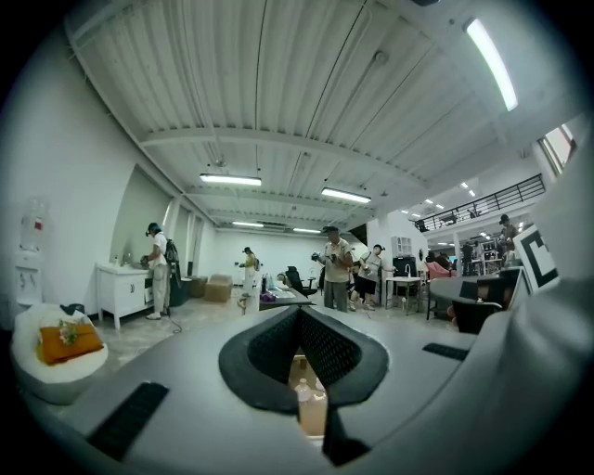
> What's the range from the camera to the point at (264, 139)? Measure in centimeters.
167.4 centimeters
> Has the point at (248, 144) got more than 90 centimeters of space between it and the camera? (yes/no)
yes
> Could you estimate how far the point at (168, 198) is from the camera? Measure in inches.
106.7 inches
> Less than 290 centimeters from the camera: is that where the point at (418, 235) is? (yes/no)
no
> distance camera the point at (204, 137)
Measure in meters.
1.513 meters
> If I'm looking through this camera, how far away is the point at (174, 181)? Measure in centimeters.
242.7 centimeters
